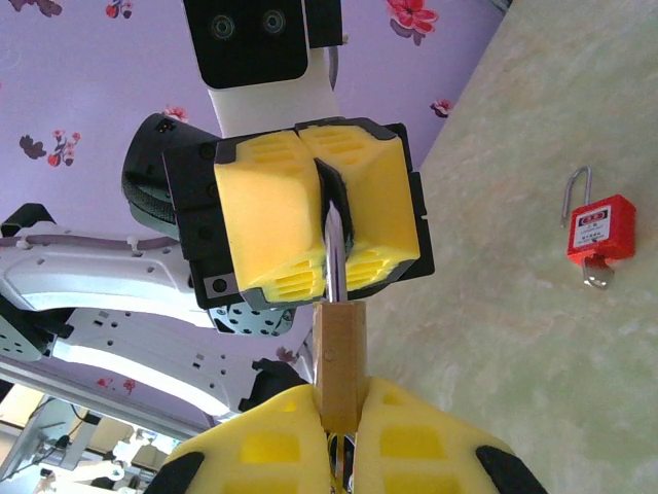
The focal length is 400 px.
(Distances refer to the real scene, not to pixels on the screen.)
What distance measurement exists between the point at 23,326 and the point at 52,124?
1.513 ft

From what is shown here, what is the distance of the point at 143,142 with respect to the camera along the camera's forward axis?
24.7cm

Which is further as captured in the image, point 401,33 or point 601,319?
point 401,33

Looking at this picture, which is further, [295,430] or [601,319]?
[601,319]

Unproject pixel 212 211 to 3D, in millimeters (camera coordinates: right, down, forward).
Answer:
(-47, -14, 156)

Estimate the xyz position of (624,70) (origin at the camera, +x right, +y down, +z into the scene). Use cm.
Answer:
(27.9, -16.9, 37.7)

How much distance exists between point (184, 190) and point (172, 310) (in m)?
0.19

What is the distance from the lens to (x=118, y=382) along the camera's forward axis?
2.467ft

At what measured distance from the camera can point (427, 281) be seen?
51.3 centimetres

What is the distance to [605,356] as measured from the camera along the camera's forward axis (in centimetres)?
26.7

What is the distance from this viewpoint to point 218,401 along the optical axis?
415 millimetres

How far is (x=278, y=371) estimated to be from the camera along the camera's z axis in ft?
1.54

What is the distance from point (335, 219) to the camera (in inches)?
3.20

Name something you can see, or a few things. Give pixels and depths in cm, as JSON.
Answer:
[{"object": "key", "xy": [333, 242], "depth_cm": 8.1}, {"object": "red padlock", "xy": [599, 231], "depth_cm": 29.2}, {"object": "small brass padlock", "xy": [339, 350], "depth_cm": 7.6}, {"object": "table", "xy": [514, 340], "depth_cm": 34.2}]

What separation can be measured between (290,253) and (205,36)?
98 millimetres

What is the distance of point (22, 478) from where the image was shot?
2.694ft

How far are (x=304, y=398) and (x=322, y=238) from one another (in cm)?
3.3

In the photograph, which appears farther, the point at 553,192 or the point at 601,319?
the point at 553,192
